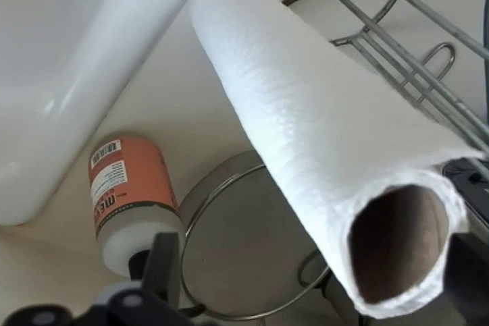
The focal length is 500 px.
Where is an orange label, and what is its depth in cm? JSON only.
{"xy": [128, 176], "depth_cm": 37.8}
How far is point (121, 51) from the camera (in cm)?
37.3
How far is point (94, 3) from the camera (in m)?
0.356
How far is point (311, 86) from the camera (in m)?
0.220
